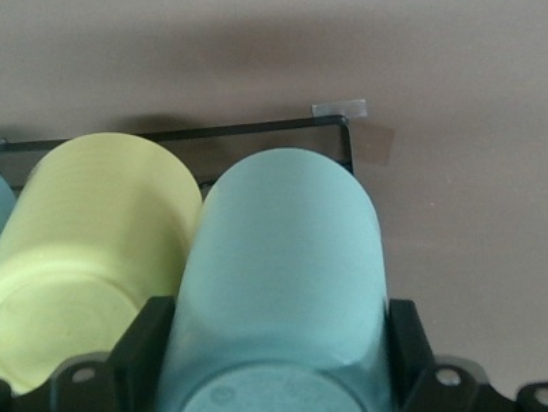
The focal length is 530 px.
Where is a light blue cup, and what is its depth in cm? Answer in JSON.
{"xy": [276, 371], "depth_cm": 11.7}
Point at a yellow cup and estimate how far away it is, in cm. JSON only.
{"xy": [96, 238], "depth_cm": 17.3}
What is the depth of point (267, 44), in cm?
29.2
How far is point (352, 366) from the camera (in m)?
0.121
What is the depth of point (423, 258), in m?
0.333
